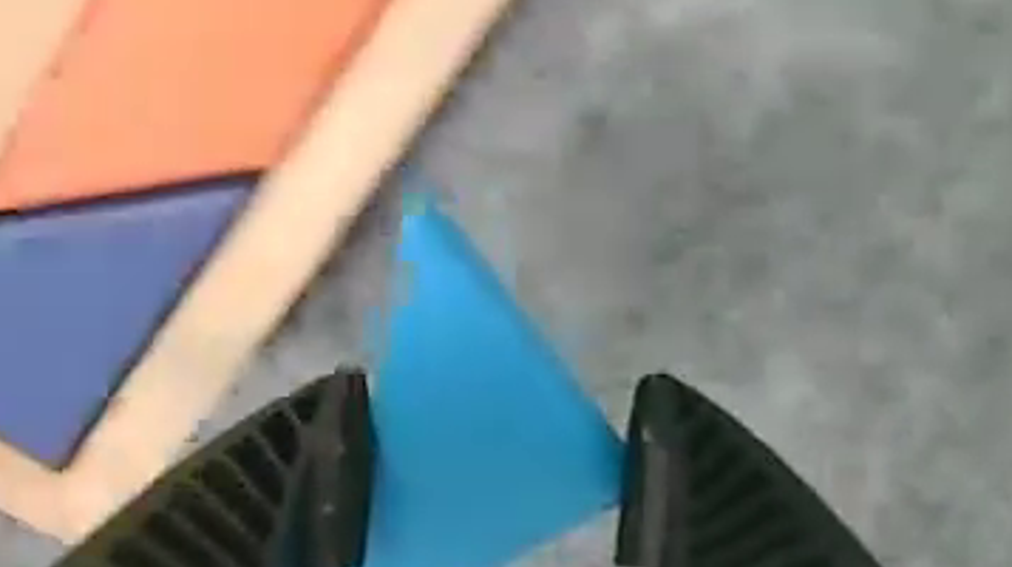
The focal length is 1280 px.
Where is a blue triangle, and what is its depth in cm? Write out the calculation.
Location: (500, 455)
Opposite edges: (372, 419), (618, 459)
Size in pixels = √((618 − 372)² + (459 − 419)²) = 249 px
True size ≈ 2.4 cm
Depth = focal length × true size / size in pixels = 1280 × 2.4 / 249 = 12.3 cm
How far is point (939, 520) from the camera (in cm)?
18.1
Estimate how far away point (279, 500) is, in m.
0.110
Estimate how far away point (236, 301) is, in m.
0.156
